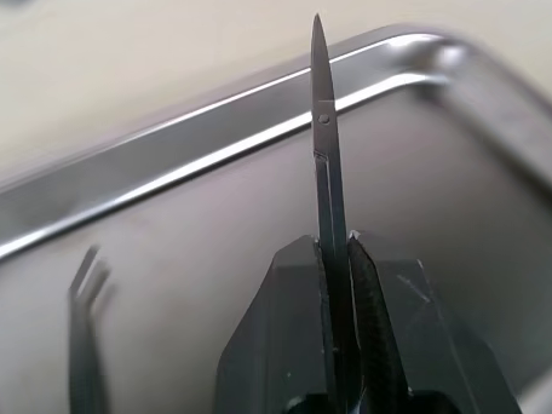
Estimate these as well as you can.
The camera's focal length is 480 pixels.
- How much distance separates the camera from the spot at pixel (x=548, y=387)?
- 172 millimeters
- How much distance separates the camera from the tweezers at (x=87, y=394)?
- 171 millimeters
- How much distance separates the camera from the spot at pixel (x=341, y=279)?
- 87 millimeters
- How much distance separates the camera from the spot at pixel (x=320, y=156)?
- 102 millimeters
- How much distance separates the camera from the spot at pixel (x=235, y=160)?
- 228 millimeters
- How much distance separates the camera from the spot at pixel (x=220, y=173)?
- 224 millimeters
